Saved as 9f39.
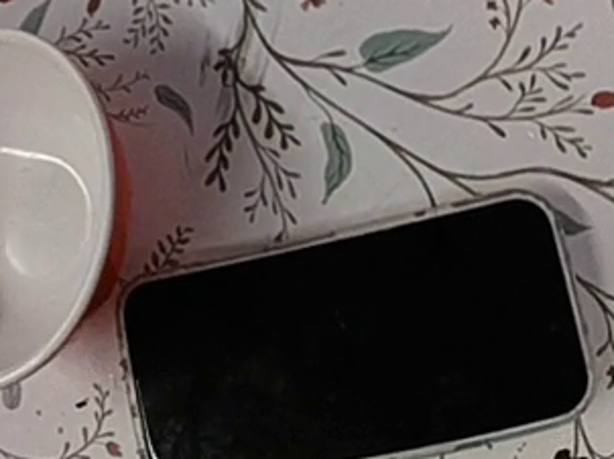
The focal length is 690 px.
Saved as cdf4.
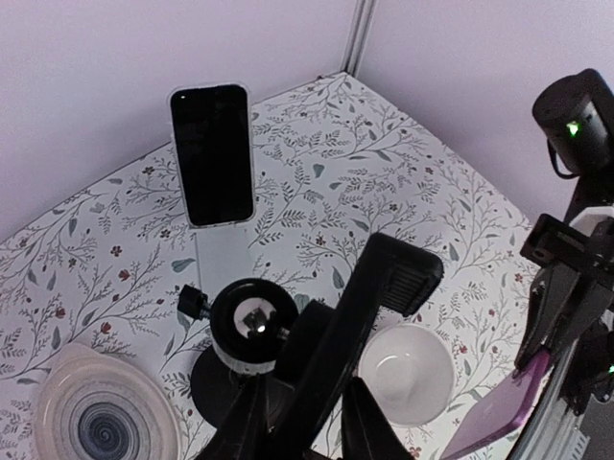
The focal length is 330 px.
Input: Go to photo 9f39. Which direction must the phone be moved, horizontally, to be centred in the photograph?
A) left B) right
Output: A) left
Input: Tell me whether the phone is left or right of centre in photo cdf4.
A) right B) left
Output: B) left
